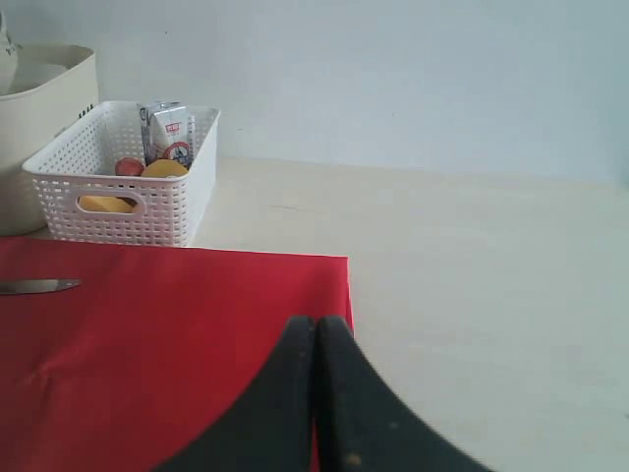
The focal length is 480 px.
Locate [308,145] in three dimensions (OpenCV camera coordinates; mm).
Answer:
(-6, -102, 687)

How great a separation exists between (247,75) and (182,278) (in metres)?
0.320

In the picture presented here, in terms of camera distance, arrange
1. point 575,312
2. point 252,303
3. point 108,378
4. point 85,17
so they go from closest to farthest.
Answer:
point 108,378, point 252,303, point 575,312, point 85,17

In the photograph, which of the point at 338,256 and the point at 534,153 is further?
the point at 534,153

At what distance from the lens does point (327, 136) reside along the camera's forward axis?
2.223ft

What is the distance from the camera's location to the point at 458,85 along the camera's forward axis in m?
0.622

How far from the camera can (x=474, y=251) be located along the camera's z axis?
523 millimetres

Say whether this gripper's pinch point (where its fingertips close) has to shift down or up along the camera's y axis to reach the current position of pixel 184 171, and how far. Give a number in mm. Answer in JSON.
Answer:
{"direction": "up", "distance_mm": 82}

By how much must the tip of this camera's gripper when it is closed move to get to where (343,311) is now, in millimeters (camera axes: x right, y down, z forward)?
(26, 47, 284)

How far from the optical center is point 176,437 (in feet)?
1.005

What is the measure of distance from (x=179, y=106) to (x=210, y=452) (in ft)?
1.755

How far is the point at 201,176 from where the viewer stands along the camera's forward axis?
1.686 ft

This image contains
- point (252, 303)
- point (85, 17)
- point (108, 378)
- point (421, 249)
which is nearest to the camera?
point (108, 378)

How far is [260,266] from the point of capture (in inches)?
17.58

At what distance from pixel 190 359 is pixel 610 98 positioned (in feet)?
1.928

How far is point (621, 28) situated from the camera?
1.859 feet

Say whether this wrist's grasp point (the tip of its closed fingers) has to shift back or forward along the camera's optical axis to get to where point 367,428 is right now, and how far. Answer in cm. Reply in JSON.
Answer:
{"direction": "back", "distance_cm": 4.9}

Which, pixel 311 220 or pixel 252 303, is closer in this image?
pixel 252 303

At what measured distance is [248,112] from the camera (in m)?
0.668

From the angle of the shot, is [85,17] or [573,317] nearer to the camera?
[573,317]

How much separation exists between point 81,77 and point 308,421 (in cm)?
56.2

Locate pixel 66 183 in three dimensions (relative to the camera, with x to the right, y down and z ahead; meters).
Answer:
(-0.215, -0.029, 0.428)

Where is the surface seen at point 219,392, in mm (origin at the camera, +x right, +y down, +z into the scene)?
(-64, 121, 335)

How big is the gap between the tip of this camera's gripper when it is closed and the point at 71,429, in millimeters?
262

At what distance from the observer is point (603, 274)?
50.0 cm

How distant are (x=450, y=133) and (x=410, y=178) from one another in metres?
0.080

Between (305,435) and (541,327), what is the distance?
413mm
